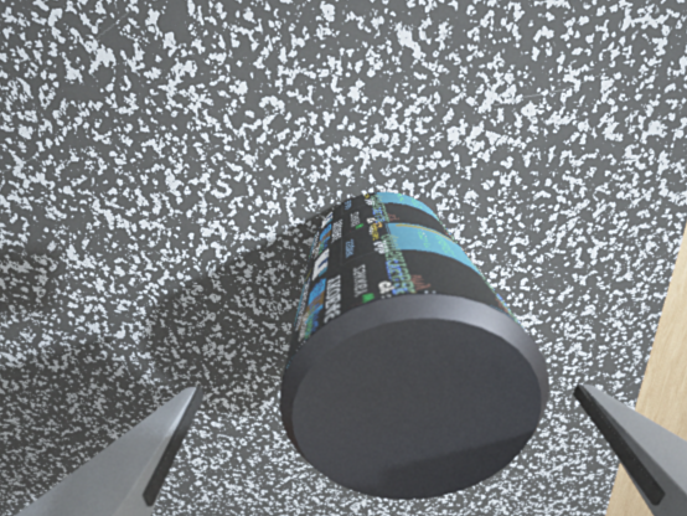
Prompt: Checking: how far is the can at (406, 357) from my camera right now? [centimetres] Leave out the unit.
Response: 8.6

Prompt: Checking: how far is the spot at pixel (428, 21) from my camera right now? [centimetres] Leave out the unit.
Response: 15.3

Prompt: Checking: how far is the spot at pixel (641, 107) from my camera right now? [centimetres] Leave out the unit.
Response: 16.5

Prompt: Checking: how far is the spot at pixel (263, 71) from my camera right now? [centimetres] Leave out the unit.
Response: 16.0

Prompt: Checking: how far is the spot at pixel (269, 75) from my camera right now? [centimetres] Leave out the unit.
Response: 16.1

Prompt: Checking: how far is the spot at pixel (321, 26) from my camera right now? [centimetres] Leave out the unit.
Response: 15.4

